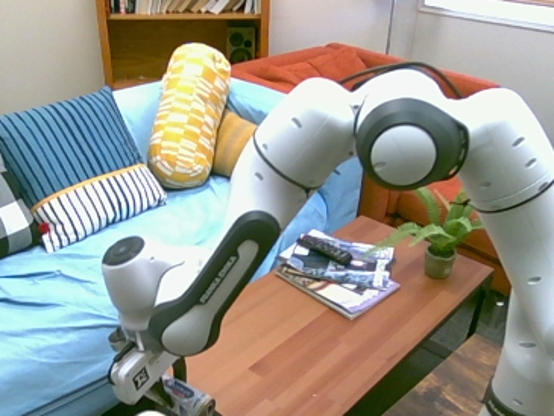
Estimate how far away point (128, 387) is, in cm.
95.8
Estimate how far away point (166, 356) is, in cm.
101.5
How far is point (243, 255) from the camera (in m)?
0.78
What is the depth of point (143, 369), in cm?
98.0
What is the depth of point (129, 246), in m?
0.88
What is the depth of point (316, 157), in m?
0.74
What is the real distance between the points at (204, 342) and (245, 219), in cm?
19.0
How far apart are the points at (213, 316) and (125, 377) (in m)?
0.22
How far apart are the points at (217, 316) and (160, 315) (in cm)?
8.0
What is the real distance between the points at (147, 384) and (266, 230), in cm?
38.3
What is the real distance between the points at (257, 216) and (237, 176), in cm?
6.9
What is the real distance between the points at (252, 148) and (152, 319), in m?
0.32
